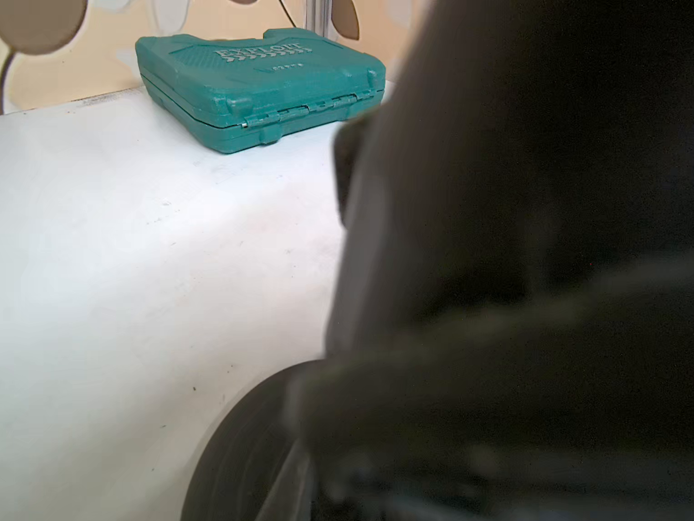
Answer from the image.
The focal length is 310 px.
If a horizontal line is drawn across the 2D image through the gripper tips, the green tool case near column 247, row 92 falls above it.
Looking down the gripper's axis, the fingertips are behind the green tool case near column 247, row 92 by 25.9 centimeters.
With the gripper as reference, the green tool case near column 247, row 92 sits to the left.
